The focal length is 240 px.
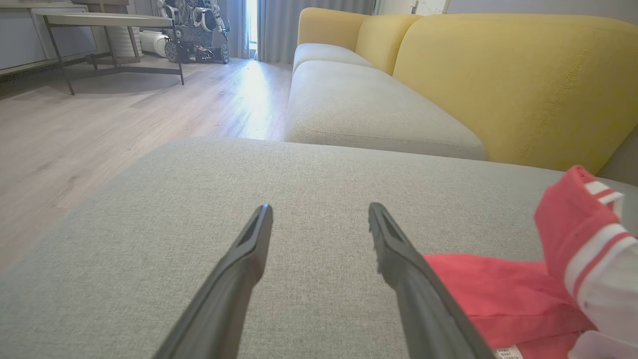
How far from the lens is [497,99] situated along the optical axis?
702 millimetres

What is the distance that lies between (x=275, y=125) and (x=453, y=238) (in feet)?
4.556

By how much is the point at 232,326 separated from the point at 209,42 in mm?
3603

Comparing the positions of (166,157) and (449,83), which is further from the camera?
(449,83)

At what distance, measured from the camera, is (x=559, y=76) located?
0.539 metres

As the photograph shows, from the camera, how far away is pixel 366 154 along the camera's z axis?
1.450ft

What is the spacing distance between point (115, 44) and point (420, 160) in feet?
10.496

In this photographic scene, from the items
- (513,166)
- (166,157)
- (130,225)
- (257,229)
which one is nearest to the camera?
(257,229)

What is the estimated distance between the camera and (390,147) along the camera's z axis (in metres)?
0.630

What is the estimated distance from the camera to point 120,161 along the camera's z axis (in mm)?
998

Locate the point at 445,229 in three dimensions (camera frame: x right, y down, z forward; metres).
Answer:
(0.143, 0.044, 0.272)

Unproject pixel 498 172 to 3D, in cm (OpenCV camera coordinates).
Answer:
(31.8, -3.1, 42.1)

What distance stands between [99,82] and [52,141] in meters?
1.082

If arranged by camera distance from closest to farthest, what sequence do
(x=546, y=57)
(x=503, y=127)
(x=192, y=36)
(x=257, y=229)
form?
1. (x=257, y=229)
2. (x=546, y=57)
3. (x=503, y=127)
4. (x=192, y=36)

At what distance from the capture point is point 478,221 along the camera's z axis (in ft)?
0.952

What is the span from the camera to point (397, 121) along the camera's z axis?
2.209 feet

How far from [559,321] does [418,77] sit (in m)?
1.257

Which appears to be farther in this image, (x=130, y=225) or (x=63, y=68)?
(x=63, y=68)

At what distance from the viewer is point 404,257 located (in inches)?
2.96

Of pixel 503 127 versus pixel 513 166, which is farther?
pixel 503 127

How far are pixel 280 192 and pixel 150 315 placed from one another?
0.174 metres

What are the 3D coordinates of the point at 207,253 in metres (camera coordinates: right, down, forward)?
(-0.101, 0.058, 0.220)

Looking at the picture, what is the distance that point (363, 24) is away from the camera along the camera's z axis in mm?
2413
